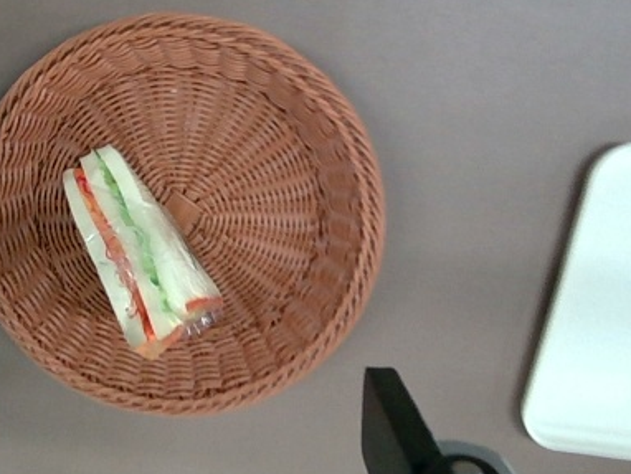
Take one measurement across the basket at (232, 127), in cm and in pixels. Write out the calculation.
Actual size: about 28.9 cm
Edges: (175, 15), (175, 413)
Apparent size = 413 - 15 = 398 px
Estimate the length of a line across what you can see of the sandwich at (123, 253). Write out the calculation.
Actual size: about 6.1 cm
Edges: (96, 269), (174, 226)
Apparent size = sqrt((174 - 96)^2 + (269 - 226)^2) = 89 px
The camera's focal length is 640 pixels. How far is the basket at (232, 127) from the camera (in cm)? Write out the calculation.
Depth = focal length * actual size / apparent size = 640 * 28.9 / 398 = 46.5 cm
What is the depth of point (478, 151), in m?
0.493
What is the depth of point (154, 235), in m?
0.421
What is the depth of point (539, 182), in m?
0.499
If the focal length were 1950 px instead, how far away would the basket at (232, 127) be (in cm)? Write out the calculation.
Depth = focal length * actual size / apparent size = 1950 * 28.9 / 398 = 141.6 cm
